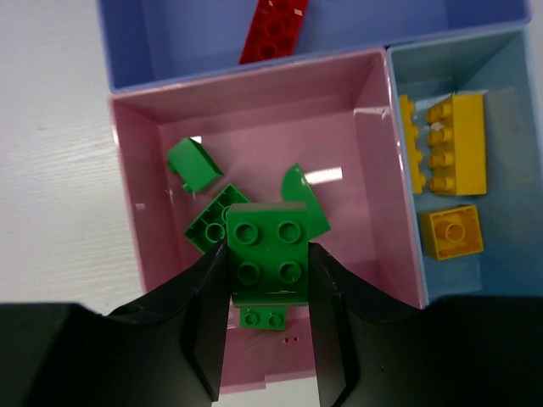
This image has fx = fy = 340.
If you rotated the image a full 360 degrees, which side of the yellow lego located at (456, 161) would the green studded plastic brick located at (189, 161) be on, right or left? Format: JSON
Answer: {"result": "left"}
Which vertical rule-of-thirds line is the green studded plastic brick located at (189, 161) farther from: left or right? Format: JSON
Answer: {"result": "right"}
